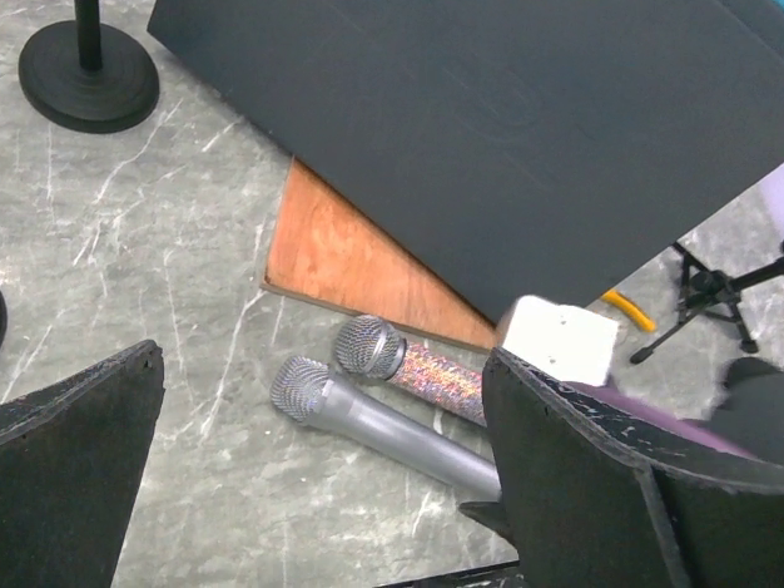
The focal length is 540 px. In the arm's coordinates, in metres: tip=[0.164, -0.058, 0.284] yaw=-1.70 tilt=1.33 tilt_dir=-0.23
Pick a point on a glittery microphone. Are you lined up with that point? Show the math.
Glittery microphone: at (378, 355)
Spot straight below the gripper: (195, 462)
Error right in the picture ~ 0.122 m
Error up in the picture ~ 0.079 m
Picture right, in the arm's axes = (cos(yaw), sin(yaw)) = (cos(-1.70), sin(-1.70)) = (-0.129, -0.992)
Picture up, in the arm's axes = (-sin(yaw), cos(yaw)) = (0.992, -0.129)
Move = error right * picture right + error up * picture up = 0.122 * (-0.129, -0.992) + 0.079 * (0.992, -0.129) = (0.063, -0.131) m
New position = tip + move = (0.164, -0.058) + (0.063, -0.131) = (0.227, -0.189) m
Length of the move = sqrt(0.063**2 + (-0.131)**2) = 0.145 m
Lined up (within 0.02 m)? 0.145 >= 0.02, so no
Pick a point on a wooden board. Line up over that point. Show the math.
Wooden board: at (337, 265)
Spot straight below the gripper: (195, 462)
Error right in the picture ~ 0.099 m
Error up in the picture ~ 0.168 m
Picture right, in the arm's axes = (cos(yaw), sin(yaw)) = (cos(-1.70), sin(-1.70)) = (-0.129, -0.992)
Picture up, in the arm's axes = (-sin(yaw), cos(yaw)) = (0.992, -0.129)
Move = error right * picture right + error up * picture up = 0.099 * (-0.129, -0.992) + 0.168 * (0.992, -0.129) = (0.154, -0.120) m
New position = tip + move = (0.164, -0.058) + (0.154, -0.120) = (0.318, -0.178) m
Length of the move = sqrt(0.154**2 + (-0.120)**2) = 0.195 m
Already lined up (within 0.02 m)? 0.195 >= 0.02, so no
